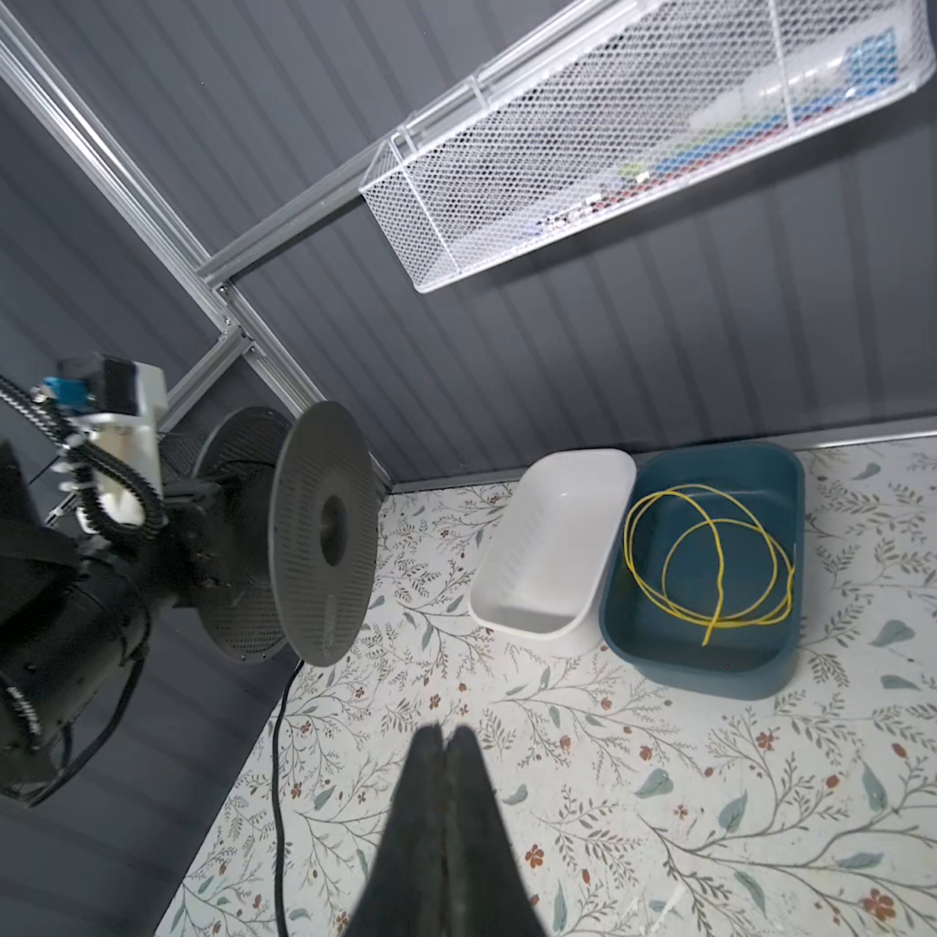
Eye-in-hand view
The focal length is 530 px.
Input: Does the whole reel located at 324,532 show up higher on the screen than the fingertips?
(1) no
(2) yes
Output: (2) yes
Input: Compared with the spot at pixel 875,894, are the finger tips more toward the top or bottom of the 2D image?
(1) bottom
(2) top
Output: (2) top
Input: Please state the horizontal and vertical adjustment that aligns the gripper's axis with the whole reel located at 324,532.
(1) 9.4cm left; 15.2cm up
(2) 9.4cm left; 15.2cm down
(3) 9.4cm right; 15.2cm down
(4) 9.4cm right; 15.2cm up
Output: (2) 9.4cm left; 15.2cm down
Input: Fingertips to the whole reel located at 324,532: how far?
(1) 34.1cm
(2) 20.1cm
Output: (1) 34.1cm
